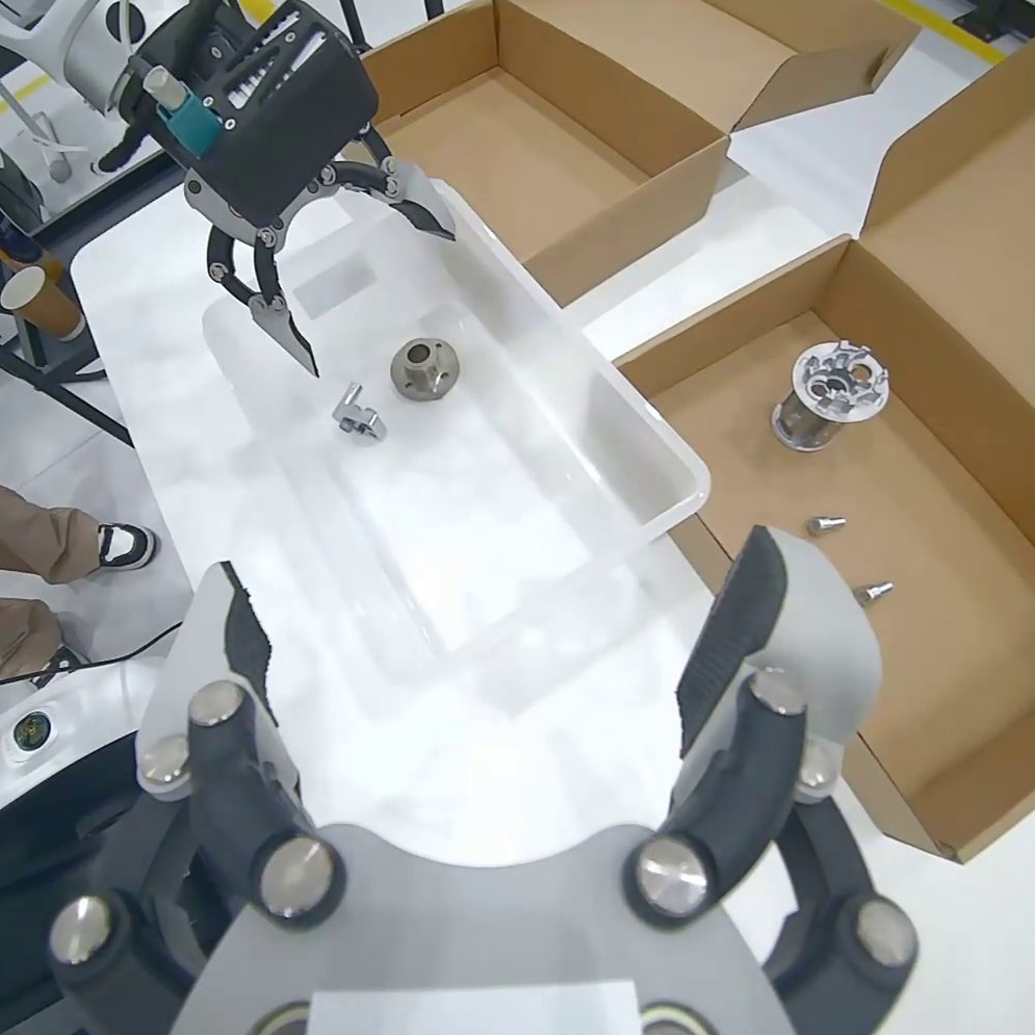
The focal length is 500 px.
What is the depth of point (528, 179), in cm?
46.6
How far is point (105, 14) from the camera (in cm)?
17.9
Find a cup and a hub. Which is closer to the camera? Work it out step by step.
Cup: pixel (43, 302), depth ≈ 69.6 cm
Hub: pixel (418, 369), depth ≈ 38.7 cm
Compare the depths: 38.7 < 69.6
Closer to the camera: hub
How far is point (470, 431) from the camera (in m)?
0.387
